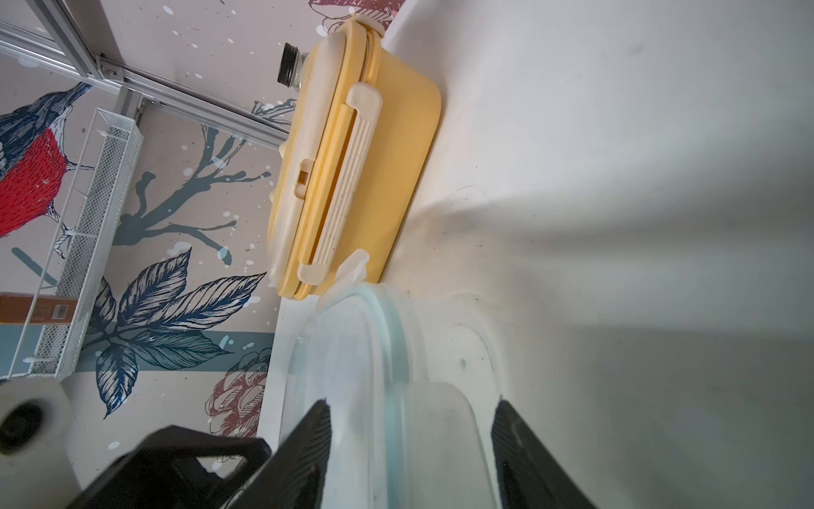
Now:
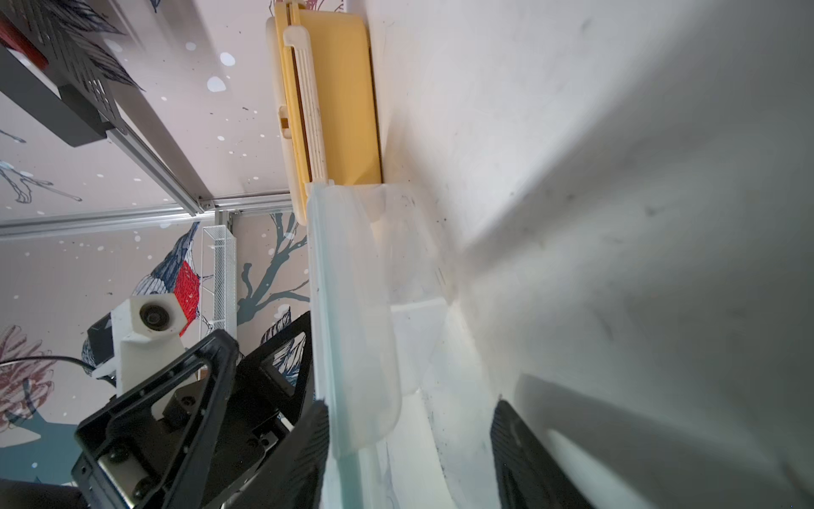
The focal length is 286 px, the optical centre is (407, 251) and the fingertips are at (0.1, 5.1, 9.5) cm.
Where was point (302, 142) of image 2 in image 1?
[318, 217]
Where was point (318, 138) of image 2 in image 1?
[339, 224]
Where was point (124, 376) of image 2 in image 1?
out of view
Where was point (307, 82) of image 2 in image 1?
[355, 160]
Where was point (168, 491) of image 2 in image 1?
out of view
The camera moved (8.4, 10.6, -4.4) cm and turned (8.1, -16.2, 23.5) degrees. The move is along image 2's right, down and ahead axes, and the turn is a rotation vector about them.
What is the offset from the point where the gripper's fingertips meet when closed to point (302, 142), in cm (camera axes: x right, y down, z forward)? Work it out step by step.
Same point in image 1: (318, 217)
Lens distortion: small
With the camera's turn undone = (318, 217) rotated by (-8.1, 16.2, -23.5) degrees = (402, 278)
Parallax in y = 278 − 142 = 136 px
Pixels from centre = 278 − 251 = 27 px
Depth = (focal length × move down − pixels from centre × move ahead) / parallax = (286 × 10.6 − 27 × (-4.4)) / 136 = (3031.6 − (-118.8)) / 136 = 3150.4 / 136 = 23.2 cm
Right of the camera ≈ -8.6 cm
Down from the camera ≈ -8.3 cm
From the fingertips = (right, down, depth) − fingertips = (-8.6, -8.3, 23.2) − (0.1, 5.1, 9.5) = (-8.7, -13.4, 13.7) cm
Would closing now pinch that exact spot? no
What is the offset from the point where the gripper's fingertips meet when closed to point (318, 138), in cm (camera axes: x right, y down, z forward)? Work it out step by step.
Same point in image 1: (339, 224)
Lens distortion: small
With the camera's turn undone = (339, 224) rotated by (-8.1, 16.2, -23.5) degrees = (422, 276)
Parallax in y = 276 − 138 = 138 px
Pixels from centre = 276 − 251 = 25 px
Depth = (focal length × move down − pixels from centre × move ahead) / parallax = (286 × 10.6 − 25 × (-4.4)) / 138 = (3031.6 − (-110)) / 138 = 3141.6 / 138 = 22.8 cm
Right of the camera ≈ -7.2 cm
Down from the camera ≈ -8.4 cm
From the fingertips = (right, down, depth) − fingertips = (-7.2, -8.4, 22.8) − (0.1, 5.1, 9.5) = (-7.3, -13.5, 13.3) cm
Would closing now pinch that exact spot? no
